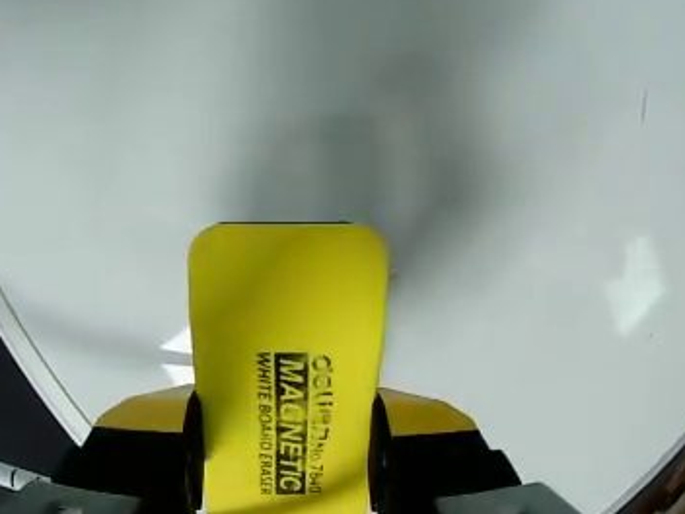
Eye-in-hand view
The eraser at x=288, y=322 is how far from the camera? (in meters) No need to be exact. 0.10 m.
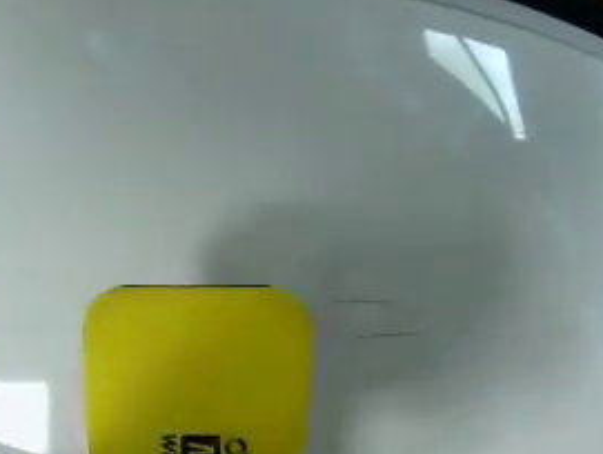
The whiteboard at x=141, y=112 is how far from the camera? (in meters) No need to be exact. 0.17 m.
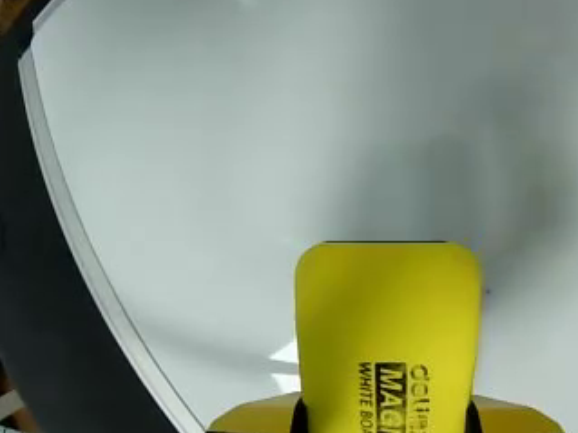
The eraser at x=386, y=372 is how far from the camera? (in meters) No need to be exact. 0.09 m.
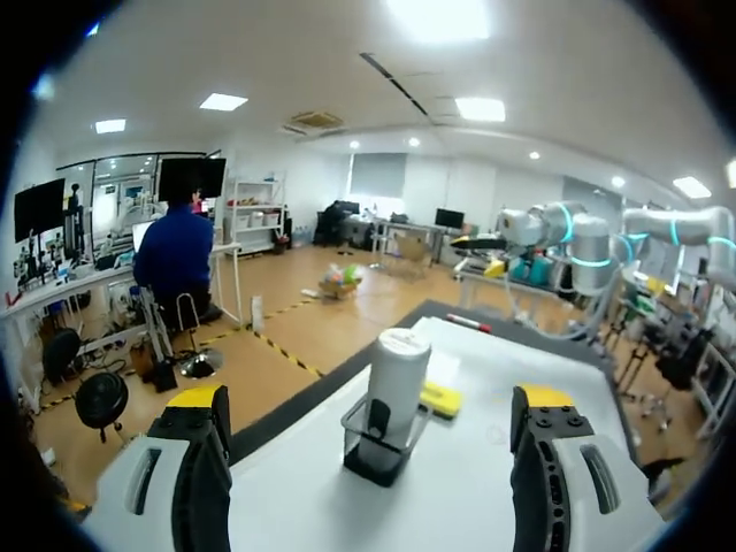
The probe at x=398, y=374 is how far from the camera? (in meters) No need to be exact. 0.19 m.
